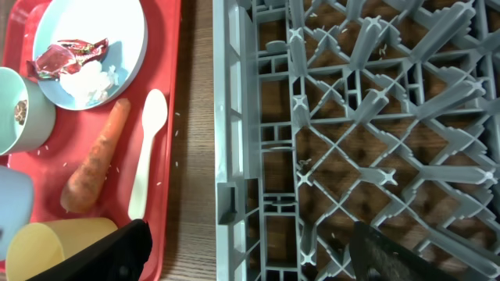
Expressed in the hand's own frame, the displacement to the yellow cup is 199 mm to the left, 124 mm down and 111 mm forward.
Expressed in the hand's own frame, the displacement to the plate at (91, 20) is 220 mm to the left, 77 mm up and 313 mm forward.
The gap between the jaw tips and the red tray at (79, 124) is about 345 mm.
The lateral correction needed for the spoon is to the left.
